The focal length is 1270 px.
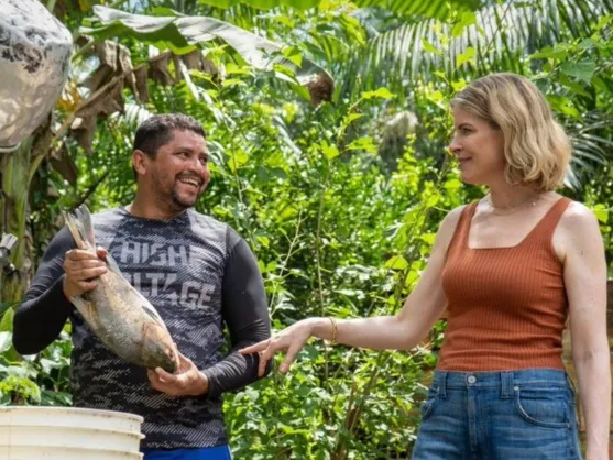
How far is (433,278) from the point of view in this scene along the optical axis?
2866 millimetres

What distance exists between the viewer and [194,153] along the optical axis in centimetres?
322

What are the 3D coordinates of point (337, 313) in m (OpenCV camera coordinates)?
(0.13, 0.35, 5.28)

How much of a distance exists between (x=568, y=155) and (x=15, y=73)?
49.5 inches

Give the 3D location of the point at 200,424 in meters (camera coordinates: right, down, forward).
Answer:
(-0.25, 0.46, 3.02)

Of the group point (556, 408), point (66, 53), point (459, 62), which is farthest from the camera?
point (459, 62)

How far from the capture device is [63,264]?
304cm

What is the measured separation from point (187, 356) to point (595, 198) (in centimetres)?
854

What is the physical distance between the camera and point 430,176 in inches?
344

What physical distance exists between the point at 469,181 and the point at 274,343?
57cm

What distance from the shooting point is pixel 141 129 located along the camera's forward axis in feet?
10.8

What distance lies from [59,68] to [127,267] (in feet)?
1.65

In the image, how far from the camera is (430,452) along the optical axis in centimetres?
261

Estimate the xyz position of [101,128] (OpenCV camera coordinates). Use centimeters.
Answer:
(-157, -78, 967)

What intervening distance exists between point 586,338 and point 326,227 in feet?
10.8

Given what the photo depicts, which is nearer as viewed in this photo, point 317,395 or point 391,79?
point 317,395

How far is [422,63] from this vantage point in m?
9.66

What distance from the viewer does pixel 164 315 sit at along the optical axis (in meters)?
3.02

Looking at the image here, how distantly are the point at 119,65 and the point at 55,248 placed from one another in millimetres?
3217

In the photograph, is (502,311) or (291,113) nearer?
(502,311)

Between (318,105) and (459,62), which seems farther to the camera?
(318,105)

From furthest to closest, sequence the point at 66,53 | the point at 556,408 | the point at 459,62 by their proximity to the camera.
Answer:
the point at 459,62
the point at 66,53
the point at 556,408

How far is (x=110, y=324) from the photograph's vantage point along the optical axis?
2674 millimetres
